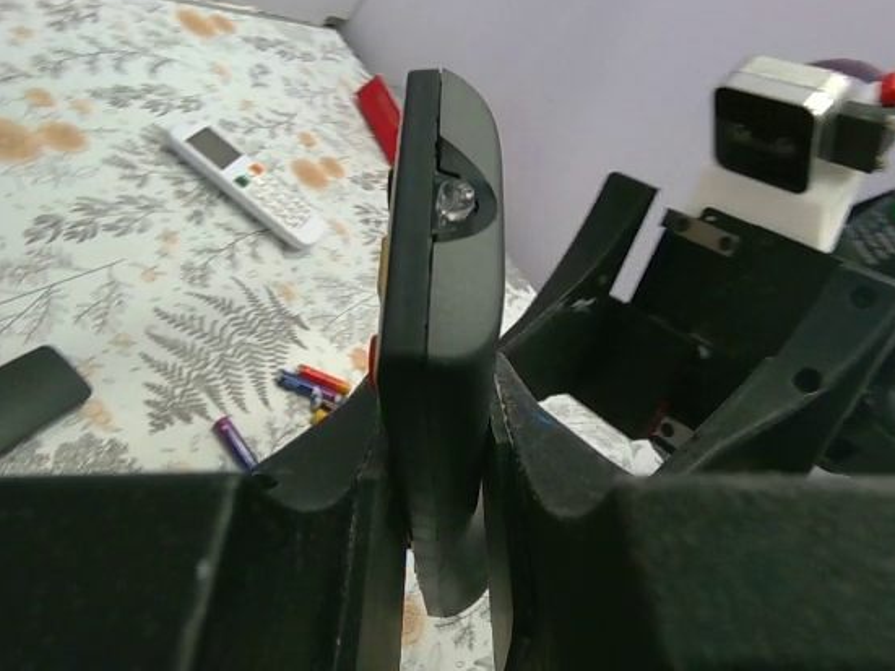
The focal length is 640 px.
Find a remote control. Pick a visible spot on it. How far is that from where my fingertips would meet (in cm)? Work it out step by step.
Where the fingertips would meet: pixel (447, 364), depth ≈ 14.9 cm
Remote control: pixel (265, 199), depth ≈ 52.3 cm
Forward = object depth − fingertip depth = 52.3 − 14.9 = 37.4 cm
Right of the fingertips ≈ -15.3 cm
Down from the fingertips ≈ -9.0 cm
Straight-line distance = √(forward² + right² + down²) = √(37.4² + (-15.3)² + (-9.0)²) = 41.4 cm
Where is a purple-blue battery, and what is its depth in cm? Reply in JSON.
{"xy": [233, 442], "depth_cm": 39.0}
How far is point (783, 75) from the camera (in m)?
0.23
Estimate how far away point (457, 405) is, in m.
0.07
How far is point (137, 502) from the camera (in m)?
0.03
